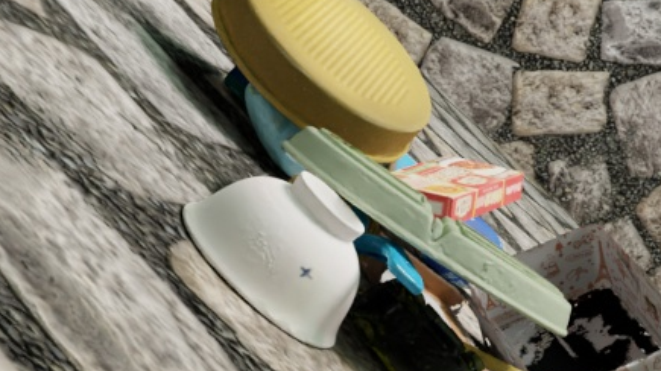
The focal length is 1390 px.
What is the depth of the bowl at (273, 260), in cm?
81.6
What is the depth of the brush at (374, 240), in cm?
91.5
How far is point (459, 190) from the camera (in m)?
1.15
